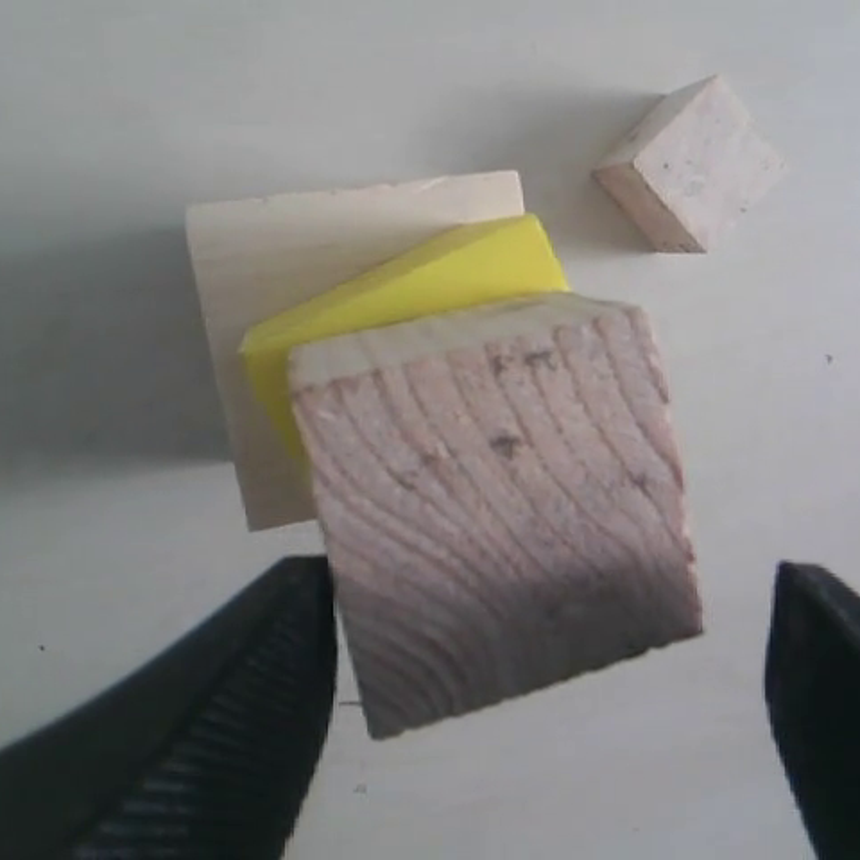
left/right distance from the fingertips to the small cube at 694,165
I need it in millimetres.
right: 42 millimetres
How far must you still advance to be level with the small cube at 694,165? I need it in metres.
approx. 0.179 metres
